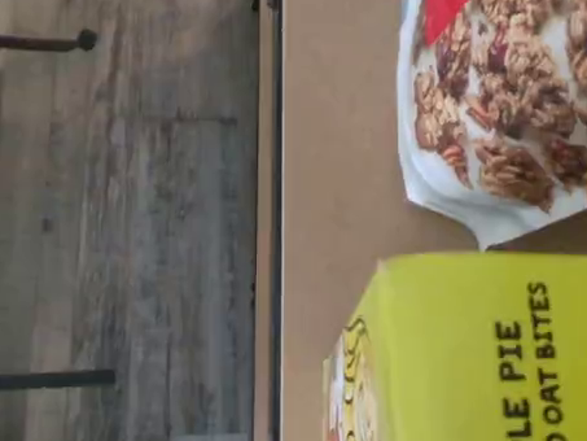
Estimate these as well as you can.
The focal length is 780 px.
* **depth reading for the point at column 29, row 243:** 1029 mm
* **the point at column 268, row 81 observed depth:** 1049 mm
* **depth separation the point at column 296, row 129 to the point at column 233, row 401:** 684 mm
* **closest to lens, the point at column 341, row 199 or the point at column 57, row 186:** the point at column 341, row 199
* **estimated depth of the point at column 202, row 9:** 1154 mm
